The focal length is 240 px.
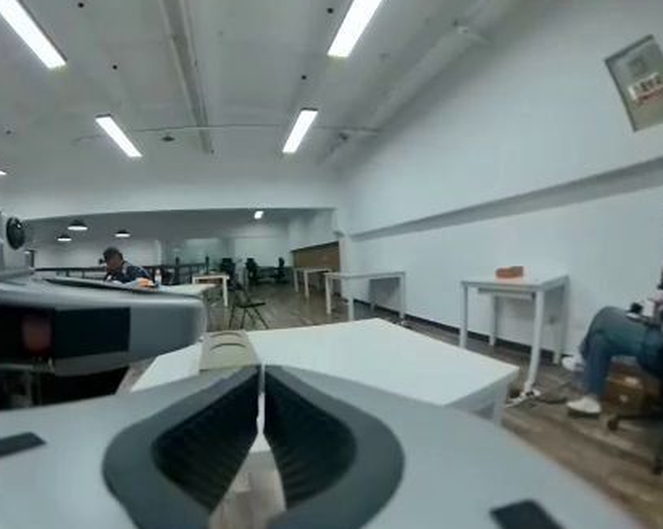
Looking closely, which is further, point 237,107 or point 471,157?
point 237,107

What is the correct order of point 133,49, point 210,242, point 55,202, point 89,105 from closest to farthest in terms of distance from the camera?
point 133,49
point 89,105
point 55,202
point 210,242

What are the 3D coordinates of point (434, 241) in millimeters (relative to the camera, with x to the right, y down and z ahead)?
(1379, -293, 3272)

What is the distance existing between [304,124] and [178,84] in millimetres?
1884

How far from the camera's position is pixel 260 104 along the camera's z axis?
122.93 inches

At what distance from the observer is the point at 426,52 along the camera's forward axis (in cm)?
209.3

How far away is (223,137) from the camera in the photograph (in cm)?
383.4

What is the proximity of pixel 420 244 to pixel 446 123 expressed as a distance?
161.2 centimetres

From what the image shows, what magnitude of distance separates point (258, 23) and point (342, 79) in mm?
1308

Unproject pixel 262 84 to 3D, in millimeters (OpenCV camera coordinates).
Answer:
(-818, -2451, 2709)

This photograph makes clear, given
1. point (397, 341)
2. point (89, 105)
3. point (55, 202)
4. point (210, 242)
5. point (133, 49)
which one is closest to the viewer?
point (397, 341)

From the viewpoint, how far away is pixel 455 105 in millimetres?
2424

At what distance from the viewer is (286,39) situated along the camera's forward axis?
203.4cm

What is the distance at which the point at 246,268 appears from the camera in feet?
19.103

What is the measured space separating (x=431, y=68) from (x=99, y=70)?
4130 mm

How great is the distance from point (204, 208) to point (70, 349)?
16.191 ft

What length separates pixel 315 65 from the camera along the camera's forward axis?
2.506 meters

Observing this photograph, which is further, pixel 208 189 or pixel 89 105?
pixel 208 189

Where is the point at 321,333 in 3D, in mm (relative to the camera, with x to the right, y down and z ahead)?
(-29, 243, 862)

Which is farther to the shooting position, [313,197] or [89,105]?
[313,197]

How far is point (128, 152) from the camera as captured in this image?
100.21 inches

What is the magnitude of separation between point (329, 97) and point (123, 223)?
519.8 centimetres

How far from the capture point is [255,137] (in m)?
4.055
